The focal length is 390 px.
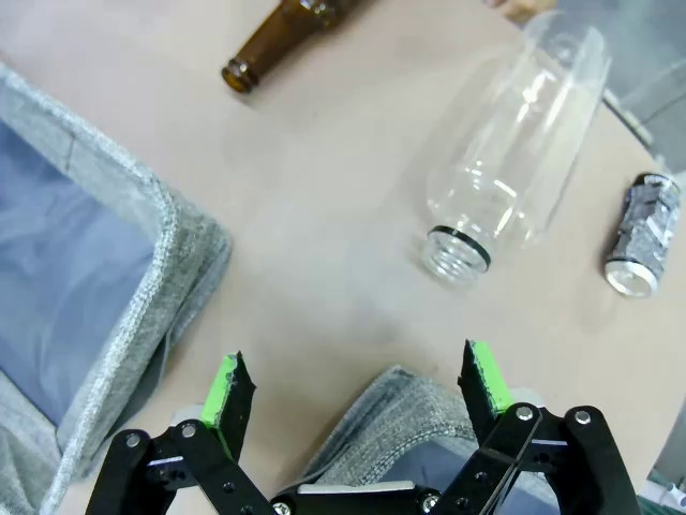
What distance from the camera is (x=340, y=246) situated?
0.254 meters

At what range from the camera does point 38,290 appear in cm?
21.7

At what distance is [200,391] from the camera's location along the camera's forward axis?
23.3 cm

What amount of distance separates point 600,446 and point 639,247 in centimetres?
24.5

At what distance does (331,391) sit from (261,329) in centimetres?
6.0

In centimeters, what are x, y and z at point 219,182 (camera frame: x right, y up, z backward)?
(-8.2, 5.5, -24.8)

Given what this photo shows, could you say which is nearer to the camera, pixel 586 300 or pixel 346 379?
pixel 346 379

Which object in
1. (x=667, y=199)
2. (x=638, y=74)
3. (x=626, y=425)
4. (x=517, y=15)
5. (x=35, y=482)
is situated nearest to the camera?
(x=35, y=482)

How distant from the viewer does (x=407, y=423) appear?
16.4 centimetres

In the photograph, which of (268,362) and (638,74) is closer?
(268,362)

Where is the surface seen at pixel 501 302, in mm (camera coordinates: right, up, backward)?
(112, -25, -265)

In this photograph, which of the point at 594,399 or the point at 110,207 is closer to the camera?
the point at 110,207

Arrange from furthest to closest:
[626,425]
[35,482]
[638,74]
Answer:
[638,74] → [626,425] → [35,482]

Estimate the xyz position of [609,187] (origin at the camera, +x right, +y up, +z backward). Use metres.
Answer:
(0.236, 0.070, -0.288)

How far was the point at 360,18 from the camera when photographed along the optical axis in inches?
10.71

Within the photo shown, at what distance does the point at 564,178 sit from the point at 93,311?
36.4 cm

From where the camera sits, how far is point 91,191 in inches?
8.77

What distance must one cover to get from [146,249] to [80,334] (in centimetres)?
7.6

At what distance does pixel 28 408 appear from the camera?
206mm

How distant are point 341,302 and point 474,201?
4.58 inches

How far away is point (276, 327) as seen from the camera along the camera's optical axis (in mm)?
244

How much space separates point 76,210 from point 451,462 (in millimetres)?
309

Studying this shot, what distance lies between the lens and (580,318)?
10.74 inches
